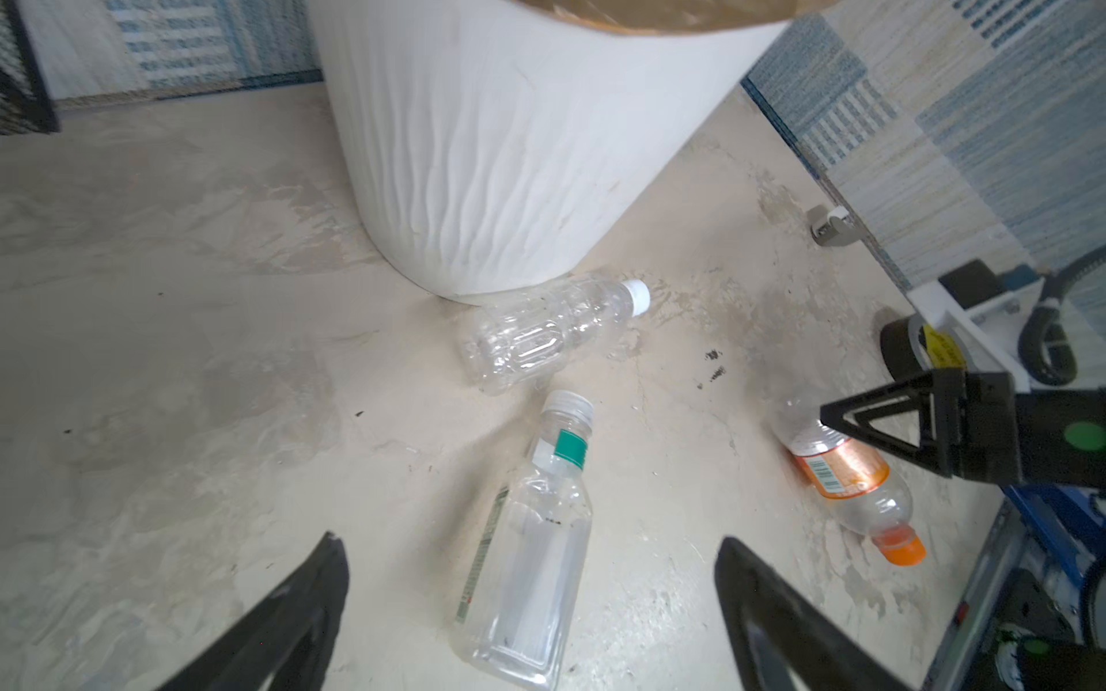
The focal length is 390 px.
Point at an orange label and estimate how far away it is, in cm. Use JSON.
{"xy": [847, 471], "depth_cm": 32.4}
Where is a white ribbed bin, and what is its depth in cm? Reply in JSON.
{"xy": [512, 121], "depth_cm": 15.7}
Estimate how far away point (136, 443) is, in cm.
23.3
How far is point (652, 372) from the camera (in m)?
0.362
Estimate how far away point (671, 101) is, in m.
0.156
